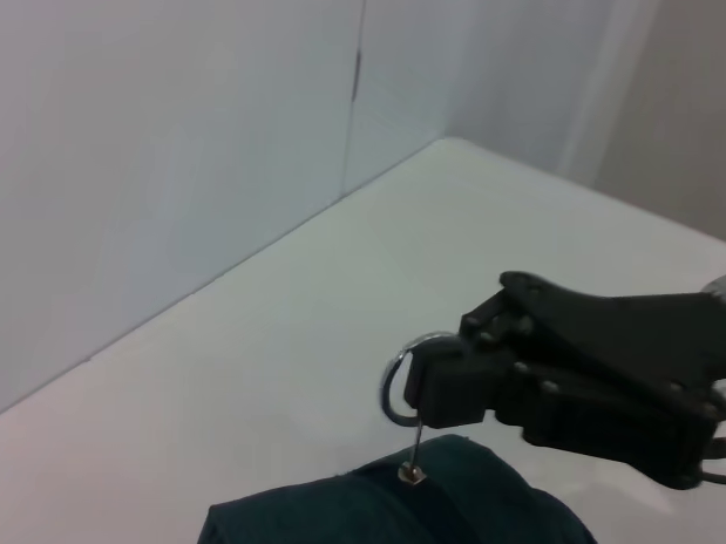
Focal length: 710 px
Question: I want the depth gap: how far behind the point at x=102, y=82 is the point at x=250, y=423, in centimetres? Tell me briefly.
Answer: The point at x=250, y=423 is 8.3 centimetres farther back.

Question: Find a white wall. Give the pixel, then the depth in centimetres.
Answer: x=167, y=148, 44.7 centimetres

